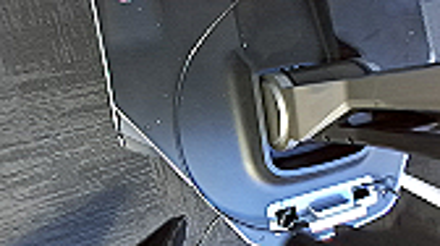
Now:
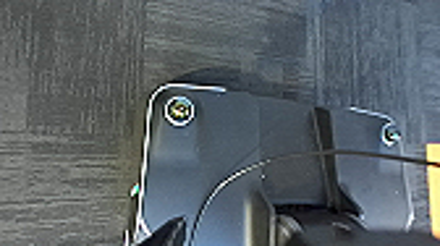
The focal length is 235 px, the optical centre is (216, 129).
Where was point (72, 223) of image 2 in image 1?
[84, 151]
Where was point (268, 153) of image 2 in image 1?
[247, 19]
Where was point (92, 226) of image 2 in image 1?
[106, 150]
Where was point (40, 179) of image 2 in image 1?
[40, 117]
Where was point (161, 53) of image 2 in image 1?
out of view
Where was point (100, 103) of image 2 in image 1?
[68, 27]
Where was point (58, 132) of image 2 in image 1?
[38, 67]
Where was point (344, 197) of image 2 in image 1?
[344, 46]
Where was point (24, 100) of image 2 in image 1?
out of view
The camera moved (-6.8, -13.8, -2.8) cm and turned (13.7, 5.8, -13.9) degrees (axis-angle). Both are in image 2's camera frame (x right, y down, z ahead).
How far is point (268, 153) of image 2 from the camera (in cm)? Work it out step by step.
In image 1: (247, 19)
Lens distortion: small
Without the rotation = (247, 19) rotated by (-13.7, -5.8, 13.9) degrees = (239, 89)
Shift in y = 89 - 153 = -64 px
Pixels from centre = 89 - 129 = -40 px
Depth = (focal length * move down - pixels from centre * move ahead) / shift = (235 * (-13.8) - (-40) * (-2.8)) / (-64) = (-3243 - 112) / (-64) = -3355 / (-64) = 52.4 cm
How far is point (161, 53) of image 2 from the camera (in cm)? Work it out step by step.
In image 1: out of view, so can't triangulate
Estimated depth ~ 70.8 cm
